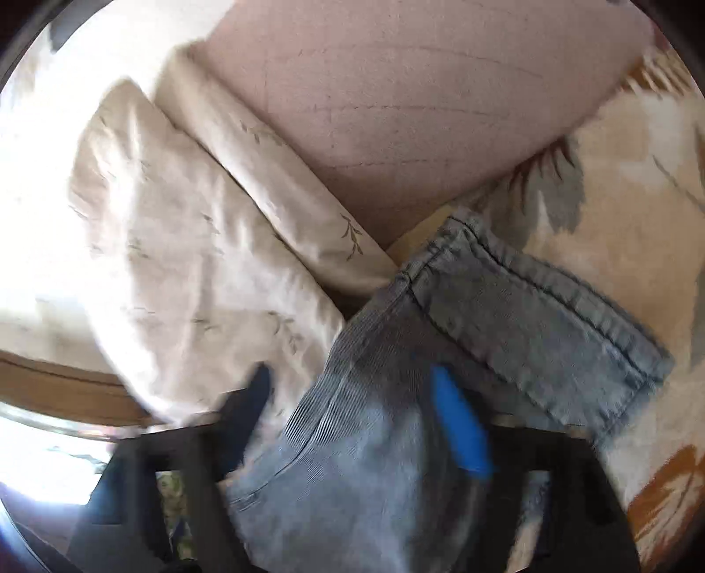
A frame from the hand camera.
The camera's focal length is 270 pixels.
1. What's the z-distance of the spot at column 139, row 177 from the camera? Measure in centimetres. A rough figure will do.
Estimated at 12 cm.
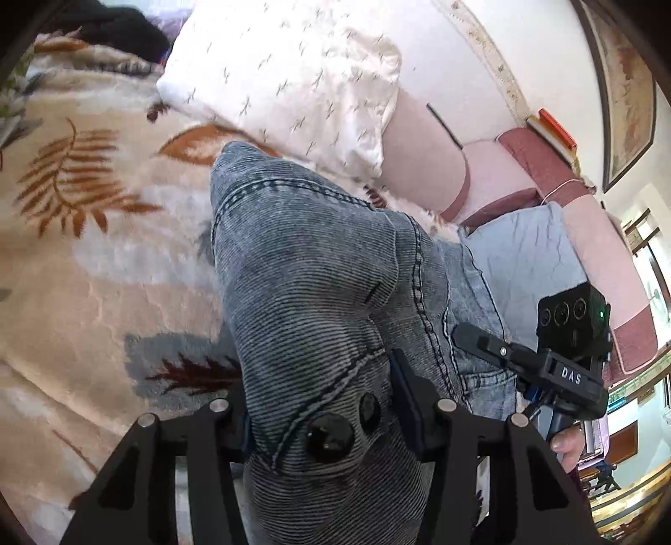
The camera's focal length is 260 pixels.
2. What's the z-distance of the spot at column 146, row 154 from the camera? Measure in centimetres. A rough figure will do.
Estimated at 17 cm.
